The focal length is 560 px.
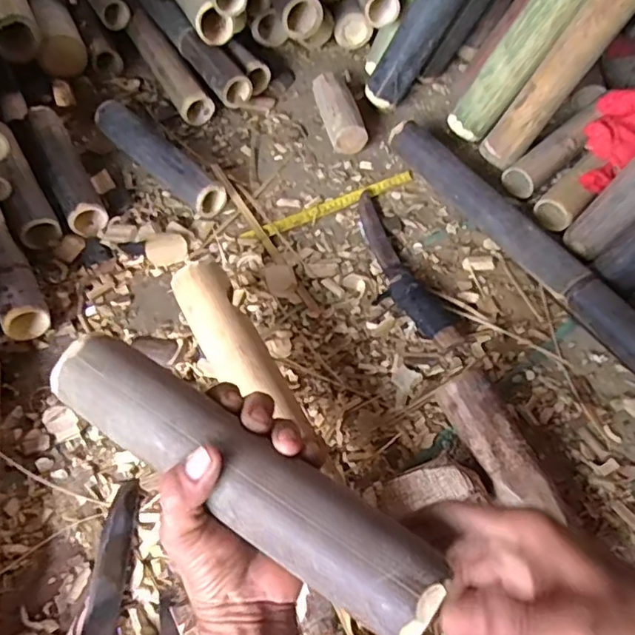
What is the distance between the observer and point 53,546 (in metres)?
0.60

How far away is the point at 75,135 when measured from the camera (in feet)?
3.03

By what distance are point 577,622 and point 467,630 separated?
2.14 inches

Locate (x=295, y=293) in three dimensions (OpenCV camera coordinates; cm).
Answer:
(-3.0, -3.3, 77.3)

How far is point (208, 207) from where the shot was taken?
0.83m

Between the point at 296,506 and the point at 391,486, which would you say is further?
the point at 391,486

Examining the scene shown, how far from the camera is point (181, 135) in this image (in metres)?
0.93

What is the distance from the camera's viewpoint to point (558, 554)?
297 millimetres

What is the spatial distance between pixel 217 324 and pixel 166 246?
9.28 inches

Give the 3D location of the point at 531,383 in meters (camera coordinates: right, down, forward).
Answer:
(0.270, 0.084, 0.707)

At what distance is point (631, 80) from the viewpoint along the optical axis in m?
1.02

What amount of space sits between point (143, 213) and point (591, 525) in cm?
71.2

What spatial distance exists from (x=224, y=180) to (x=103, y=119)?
21.9cm

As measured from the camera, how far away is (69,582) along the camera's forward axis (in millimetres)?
575

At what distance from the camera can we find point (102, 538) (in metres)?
0.60

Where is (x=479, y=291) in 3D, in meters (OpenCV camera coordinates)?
(0.225, -0.037, 0.781)

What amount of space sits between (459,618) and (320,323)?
0.50 meters

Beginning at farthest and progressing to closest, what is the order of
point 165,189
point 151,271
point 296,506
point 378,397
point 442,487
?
point 165,189, point 151,271, point 378,397, point 442,487, point 296,506

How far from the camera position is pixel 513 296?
781 mm

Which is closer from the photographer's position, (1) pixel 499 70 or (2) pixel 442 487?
(2) pixel 442 487

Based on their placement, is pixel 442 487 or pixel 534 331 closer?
pixel 442 487

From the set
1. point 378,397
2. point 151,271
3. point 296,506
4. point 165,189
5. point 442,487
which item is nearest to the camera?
point 296,506

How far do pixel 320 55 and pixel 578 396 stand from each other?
75.7cm
